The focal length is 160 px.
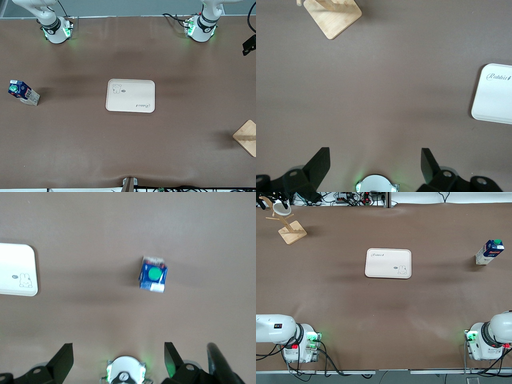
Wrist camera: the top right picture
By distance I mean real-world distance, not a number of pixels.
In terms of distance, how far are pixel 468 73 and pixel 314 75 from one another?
0.605m

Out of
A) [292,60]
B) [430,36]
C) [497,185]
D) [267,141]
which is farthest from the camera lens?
[267,141]

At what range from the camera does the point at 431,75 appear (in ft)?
1.957

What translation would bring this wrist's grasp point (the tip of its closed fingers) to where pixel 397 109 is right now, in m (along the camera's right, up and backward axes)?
(0.058, 0.016, -0.470)

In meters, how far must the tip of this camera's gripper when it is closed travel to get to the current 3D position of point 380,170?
0.600

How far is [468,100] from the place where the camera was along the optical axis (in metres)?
0.608

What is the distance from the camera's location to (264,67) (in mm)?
633

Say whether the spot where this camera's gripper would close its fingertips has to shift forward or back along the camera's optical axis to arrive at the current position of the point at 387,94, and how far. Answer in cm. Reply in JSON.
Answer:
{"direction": "forward", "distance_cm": 45.9}

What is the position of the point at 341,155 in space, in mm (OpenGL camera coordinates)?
(-197, -263, -698)

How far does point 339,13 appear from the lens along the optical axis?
0.564 meters

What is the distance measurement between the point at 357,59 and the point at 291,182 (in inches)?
21.55

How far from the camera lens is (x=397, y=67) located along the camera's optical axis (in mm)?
599

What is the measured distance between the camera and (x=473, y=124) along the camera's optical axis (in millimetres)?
628

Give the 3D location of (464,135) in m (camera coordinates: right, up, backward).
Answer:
(0.331, -0.157, -0.639)

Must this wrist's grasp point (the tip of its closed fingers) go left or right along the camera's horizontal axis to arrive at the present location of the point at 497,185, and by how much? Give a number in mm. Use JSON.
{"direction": "right", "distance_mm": 78}

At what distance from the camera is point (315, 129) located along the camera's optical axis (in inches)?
26.73

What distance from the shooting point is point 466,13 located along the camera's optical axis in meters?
0.543

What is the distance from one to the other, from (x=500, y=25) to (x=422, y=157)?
62.8 centimetres

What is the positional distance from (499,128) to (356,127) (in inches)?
23.26

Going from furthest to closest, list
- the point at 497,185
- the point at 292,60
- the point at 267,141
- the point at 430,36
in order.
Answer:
1. the point at 267,141
2. the point at 292,60
3. the point at 430,36
4. the point at 497,185

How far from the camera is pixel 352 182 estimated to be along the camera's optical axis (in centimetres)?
72.5

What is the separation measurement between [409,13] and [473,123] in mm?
497

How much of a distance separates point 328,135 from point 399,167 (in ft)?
1.131

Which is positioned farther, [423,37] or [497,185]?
[423,37]

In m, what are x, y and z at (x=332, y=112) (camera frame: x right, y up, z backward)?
(-0.221, -0.061, -0.656)

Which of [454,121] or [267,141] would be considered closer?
[454,121]

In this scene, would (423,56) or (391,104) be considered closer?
(423,56)
